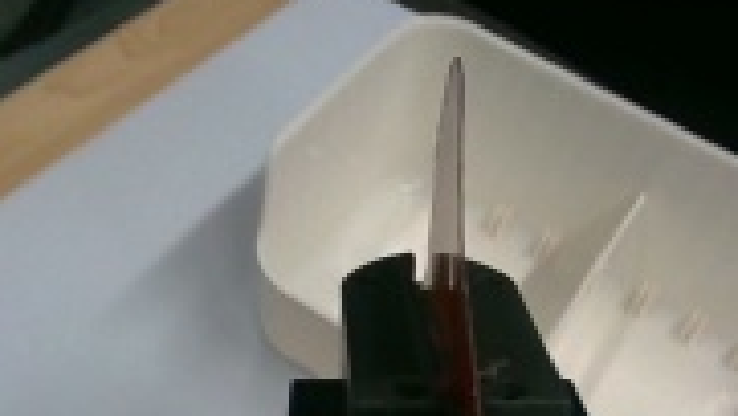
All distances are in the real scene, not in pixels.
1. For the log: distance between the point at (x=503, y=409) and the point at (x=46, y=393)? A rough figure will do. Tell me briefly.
Best guess: 29cm.
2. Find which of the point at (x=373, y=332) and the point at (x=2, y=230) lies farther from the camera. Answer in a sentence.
The point at (x=2, y=230) is further.
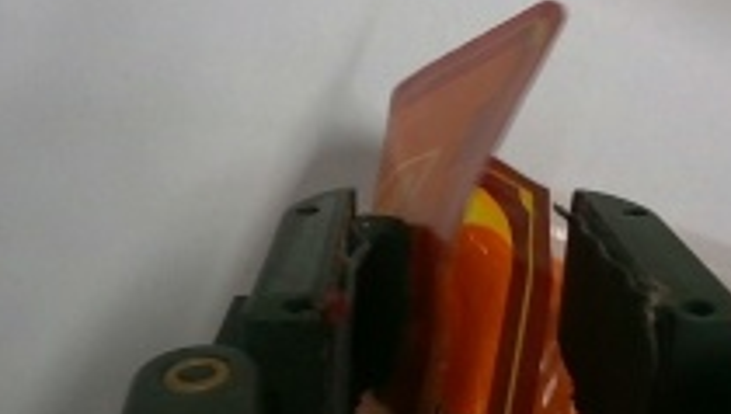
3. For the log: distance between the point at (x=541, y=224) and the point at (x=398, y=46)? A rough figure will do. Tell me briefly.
Best guess: 6cm.
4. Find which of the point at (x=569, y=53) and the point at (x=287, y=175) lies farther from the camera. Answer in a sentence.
The point at (x=569, y=53) is further.
